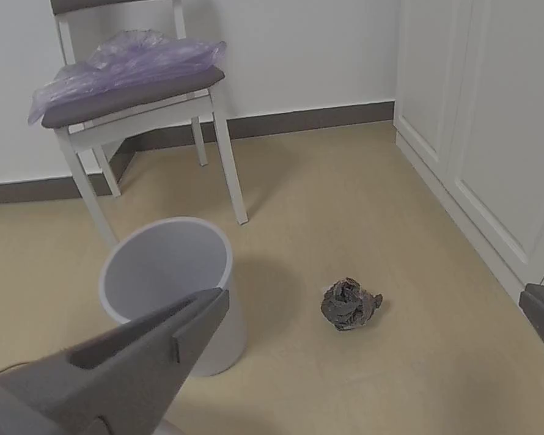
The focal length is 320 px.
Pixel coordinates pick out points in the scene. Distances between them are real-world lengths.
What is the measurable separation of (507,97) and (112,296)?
0.789 metres

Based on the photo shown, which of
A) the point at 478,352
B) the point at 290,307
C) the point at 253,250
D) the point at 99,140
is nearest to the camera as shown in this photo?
the point at 478,352

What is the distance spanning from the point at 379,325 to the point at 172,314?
64.6cm

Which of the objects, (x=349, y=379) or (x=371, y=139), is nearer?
(x=349, y=379)

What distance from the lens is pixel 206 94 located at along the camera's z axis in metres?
0.699

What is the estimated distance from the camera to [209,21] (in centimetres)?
101.1

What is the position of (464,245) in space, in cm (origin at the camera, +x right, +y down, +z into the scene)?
(49.5, 9.5, 74.2)

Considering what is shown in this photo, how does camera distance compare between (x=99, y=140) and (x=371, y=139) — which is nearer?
(x=99, y=140)

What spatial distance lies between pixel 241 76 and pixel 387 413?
113.3cm

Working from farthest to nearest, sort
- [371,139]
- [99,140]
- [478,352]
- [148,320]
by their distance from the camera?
[371,139] → [99,140] → [478,352] → [148,320]

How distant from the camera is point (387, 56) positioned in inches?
43.36

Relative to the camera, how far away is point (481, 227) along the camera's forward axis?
0.645 m

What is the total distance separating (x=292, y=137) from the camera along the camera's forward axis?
50.72 inches

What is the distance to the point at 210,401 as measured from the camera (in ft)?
1.970

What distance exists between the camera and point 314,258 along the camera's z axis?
2.674 feet

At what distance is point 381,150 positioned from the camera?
44.59 inches

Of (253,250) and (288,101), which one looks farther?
(288,101)

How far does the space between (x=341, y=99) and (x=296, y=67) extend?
0.779 feet

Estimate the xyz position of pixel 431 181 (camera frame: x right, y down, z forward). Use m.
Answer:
(0.491, -0.100, 0.901)

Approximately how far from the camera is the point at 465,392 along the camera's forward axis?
50.2 centimetres

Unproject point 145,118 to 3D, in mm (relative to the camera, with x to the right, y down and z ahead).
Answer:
(-276, -193, 657)

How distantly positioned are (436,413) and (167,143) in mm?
1264

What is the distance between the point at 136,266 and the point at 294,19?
94.1 centimetres
